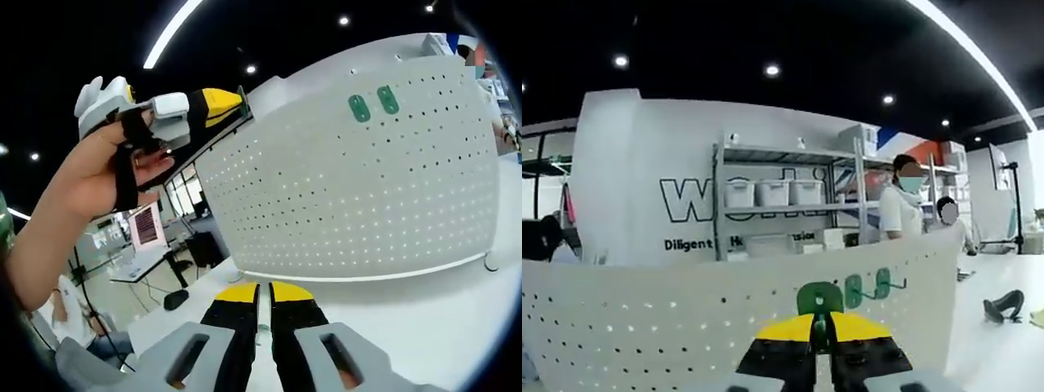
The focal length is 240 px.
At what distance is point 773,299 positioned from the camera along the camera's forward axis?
0.774 ft

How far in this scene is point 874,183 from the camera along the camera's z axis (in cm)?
316.4

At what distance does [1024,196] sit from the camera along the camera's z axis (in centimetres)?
304.2

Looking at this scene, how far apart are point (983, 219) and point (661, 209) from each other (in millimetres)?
5566

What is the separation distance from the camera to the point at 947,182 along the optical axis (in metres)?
3.777

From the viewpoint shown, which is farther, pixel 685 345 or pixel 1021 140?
pixel 1021 140

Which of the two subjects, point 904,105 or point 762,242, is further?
point 904,105

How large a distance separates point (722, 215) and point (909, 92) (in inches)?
117.04

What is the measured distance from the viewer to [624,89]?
2149mm

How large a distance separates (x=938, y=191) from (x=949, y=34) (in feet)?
9.260

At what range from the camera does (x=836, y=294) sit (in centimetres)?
11.7

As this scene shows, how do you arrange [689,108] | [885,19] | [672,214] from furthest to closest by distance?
[689,108], [672,214], [885,19]

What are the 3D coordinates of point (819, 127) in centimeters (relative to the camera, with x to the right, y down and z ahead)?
(48.3, -93.8, 318.2)

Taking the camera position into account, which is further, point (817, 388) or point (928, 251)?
point (928, 251)

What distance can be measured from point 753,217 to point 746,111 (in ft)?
4.186

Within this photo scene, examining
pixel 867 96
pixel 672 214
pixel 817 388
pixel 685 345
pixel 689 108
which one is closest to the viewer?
pixel 685 345

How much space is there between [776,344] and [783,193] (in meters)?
2.216

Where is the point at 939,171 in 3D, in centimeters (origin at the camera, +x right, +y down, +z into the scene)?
(255.1, -43.4, 335.7)

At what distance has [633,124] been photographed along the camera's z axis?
2.235 meters

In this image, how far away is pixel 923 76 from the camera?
8.212 feet

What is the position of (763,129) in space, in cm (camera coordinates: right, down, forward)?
(-24.9, -80.2, 286.4)

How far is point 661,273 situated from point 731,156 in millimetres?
2250

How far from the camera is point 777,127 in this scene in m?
2.936
